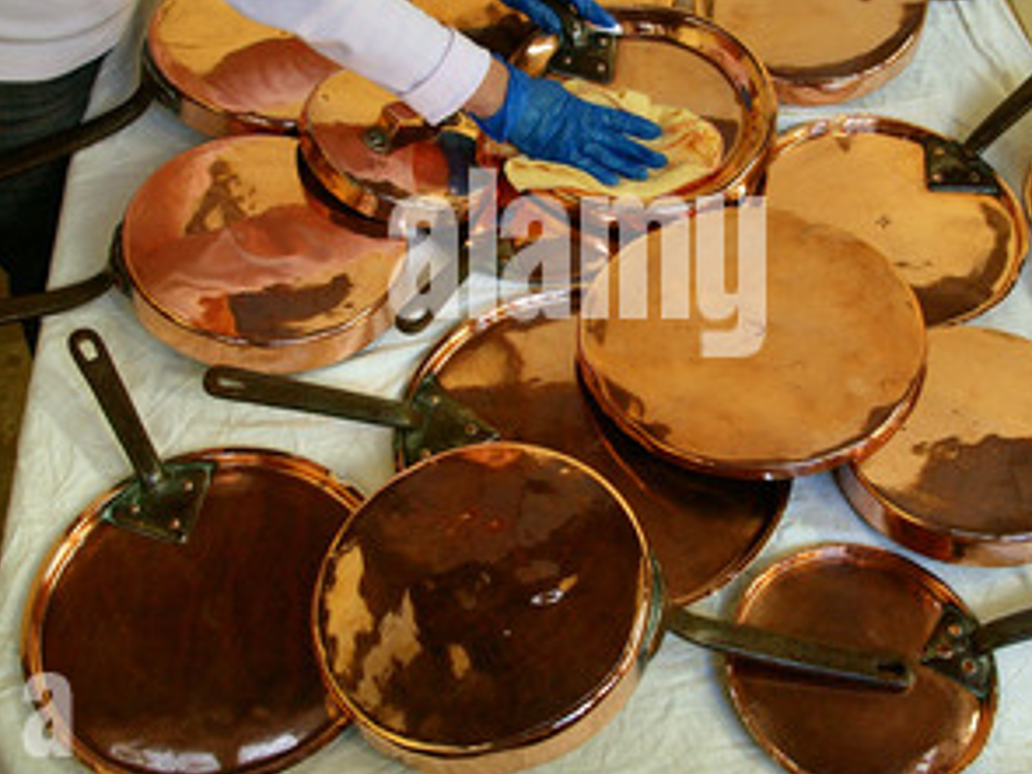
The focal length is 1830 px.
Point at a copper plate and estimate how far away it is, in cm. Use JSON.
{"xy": [571, 425], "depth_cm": 169.1}
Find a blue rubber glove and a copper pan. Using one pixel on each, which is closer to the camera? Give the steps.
Blue rubber glove: at (571, 131), depth ≈ 177.7 cm
Copper pan: at (509, 611), depth ≈ 150.6 cm
Depths: 150.6 < 177.7
Answer: copper pan
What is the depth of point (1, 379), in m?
2.738
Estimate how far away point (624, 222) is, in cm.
174.7
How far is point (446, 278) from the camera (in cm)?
176.5
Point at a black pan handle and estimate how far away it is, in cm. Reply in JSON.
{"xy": [54, 145], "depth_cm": 188.0}
